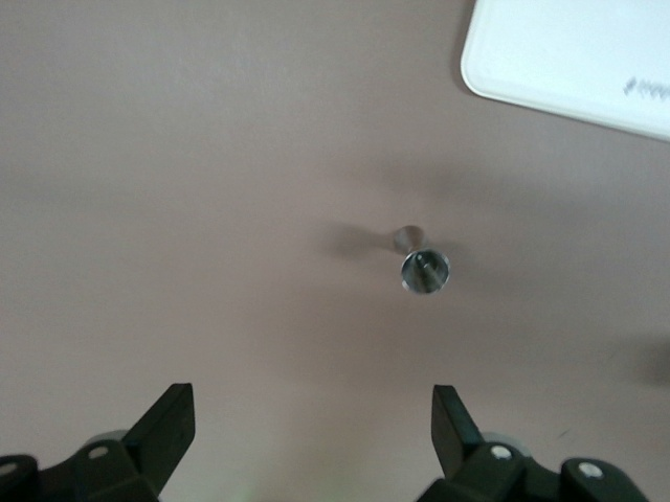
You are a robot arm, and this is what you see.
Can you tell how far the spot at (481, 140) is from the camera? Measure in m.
0.468

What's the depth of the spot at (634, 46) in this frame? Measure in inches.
17.2

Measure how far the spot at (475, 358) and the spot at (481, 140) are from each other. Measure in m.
0.289

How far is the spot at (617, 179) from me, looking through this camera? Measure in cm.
48.2

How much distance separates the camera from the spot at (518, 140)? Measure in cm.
46.8

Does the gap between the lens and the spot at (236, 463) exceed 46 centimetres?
yep

